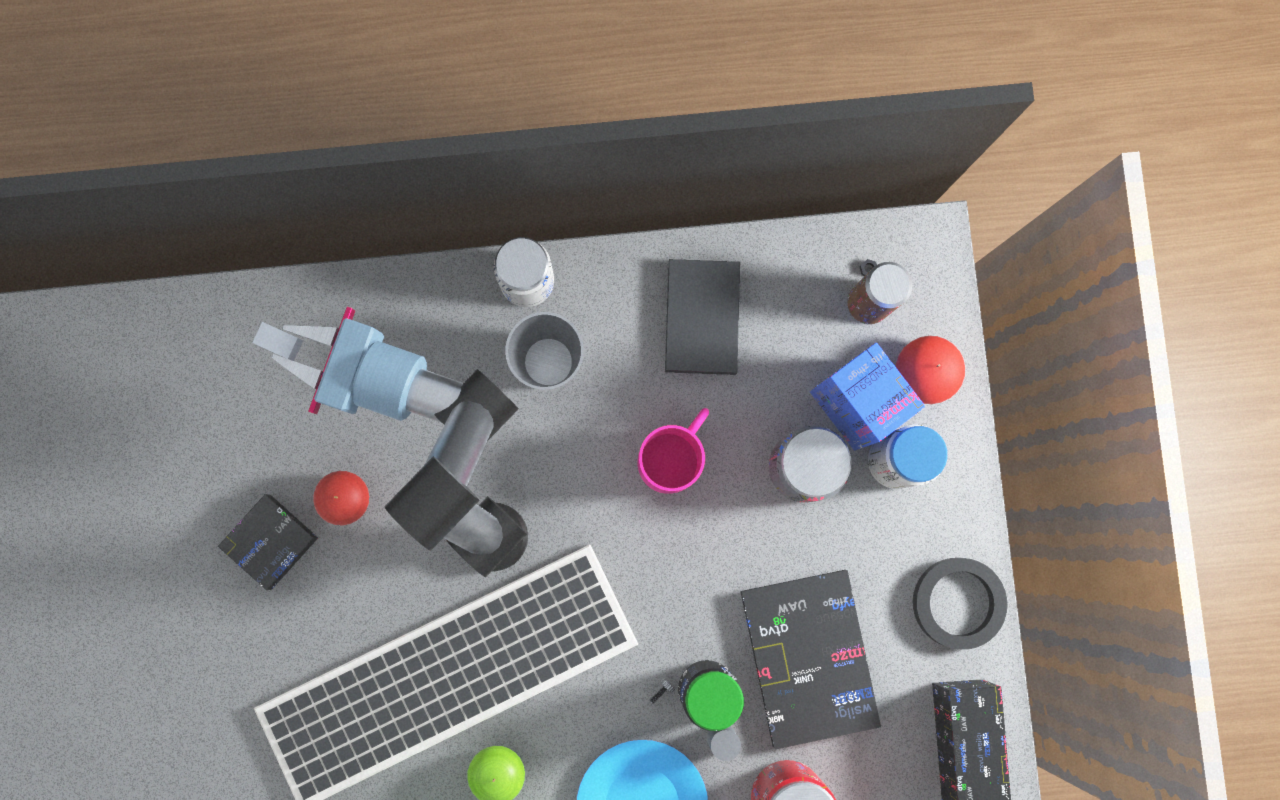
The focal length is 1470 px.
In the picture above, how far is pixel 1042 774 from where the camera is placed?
2406 millimetres

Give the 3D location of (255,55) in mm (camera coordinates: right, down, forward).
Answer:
(-650, -583, 2490)

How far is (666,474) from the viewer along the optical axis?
1.756 meters

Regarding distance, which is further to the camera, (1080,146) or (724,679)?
(1080,146)

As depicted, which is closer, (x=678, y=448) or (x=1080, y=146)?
(x=678, y=448)

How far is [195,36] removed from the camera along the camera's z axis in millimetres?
2491

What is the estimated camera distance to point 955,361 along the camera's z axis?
1711mm

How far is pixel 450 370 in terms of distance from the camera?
1766 mm

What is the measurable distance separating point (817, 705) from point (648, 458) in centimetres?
35.0

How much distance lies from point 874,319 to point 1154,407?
330mm

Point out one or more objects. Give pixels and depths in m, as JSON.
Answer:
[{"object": "jar", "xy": [810, 464], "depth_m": 1.655}, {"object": "book", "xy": [810, 659], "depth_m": 1.721}]

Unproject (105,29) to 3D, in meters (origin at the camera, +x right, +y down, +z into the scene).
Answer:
(-0.904, -0.626, 2.489)

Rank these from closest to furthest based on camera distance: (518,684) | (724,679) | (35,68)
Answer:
(724,679)
(518,684)
(35,68)

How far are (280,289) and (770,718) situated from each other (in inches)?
30.46

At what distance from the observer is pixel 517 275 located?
166.1cm

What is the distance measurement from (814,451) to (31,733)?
96.6cm

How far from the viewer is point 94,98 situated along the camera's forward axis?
2477 millimetres

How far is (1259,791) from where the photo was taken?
94.93 inches
